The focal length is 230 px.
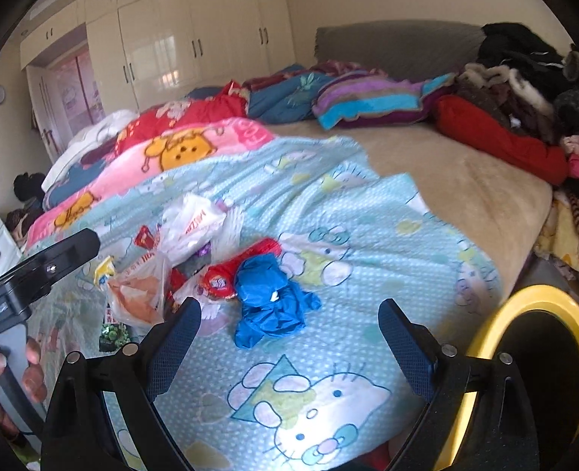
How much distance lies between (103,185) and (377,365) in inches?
29.21

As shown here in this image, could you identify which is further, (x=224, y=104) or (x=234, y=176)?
(x=224, y=104)

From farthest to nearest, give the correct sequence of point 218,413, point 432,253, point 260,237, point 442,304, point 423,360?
point 260,237
point 432,253
point 442,304
point 218,413
point 423,360

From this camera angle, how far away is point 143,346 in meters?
0.067

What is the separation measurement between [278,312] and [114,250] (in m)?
0.314

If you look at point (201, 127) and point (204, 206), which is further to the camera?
point (201, 127)

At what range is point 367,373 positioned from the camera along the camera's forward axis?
15.9cm

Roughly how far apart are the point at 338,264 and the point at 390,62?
5.385ft

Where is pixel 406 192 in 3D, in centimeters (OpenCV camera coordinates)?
(16.7, -6.2, 29.6)

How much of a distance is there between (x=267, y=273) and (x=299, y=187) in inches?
8.35

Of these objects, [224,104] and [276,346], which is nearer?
[276,346]

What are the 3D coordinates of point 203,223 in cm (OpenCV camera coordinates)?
(-9.7, -1.4, 24.8)

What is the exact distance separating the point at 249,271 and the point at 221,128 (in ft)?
1.601

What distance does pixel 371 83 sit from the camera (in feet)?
1.962

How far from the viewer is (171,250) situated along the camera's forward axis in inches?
8.91

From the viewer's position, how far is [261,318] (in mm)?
180

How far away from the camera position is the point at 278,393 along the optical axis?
0.153m

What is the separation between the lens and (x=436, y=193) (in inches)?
13.20

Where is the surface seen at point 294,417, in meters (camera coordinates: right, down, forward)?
(0.003, 0.141, 0.139)

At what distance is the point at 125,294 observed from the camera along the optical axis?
6.68 inches

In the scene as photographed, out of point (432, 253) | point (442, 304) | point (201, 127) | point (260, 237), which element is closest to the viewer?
point (442, 304)

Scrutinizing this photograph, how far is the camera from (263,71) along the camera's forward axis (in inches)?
92.02

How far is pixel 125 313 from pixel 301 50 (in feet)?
10.279
